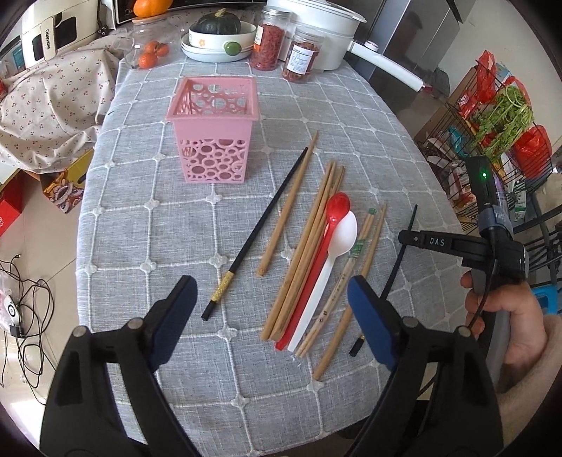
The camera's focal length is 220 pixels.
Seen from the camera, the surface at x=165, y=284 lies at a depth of 0.180 m.
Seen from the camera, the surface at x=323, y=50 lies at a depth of 0.347 m.
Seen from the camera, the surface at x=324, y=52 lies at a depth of 0.355 m.
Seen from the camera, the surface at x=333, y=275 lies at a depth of 0.216 m.
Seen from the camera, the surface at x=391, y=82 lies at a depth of 0.625 m.
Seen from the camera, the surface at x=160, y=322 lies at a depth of 0.067 m.
